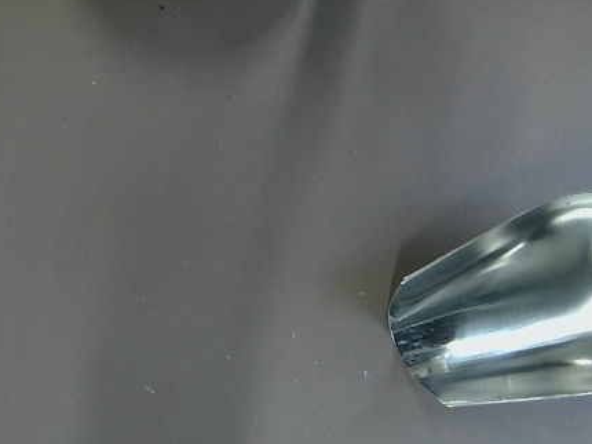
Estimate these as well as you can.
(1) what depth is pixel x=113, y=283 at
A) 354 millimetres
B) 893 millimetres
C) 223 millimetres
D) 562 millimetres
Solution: A)
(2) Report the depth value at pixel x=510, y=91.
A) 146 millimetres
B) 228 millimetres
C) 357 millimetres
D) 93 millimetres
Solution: C)
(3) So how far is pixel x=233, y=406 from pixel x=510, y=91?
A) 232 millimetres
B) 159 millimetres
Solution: A)
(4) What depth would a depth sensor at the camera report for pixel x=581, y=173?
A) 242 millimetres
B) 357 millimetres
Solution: B)
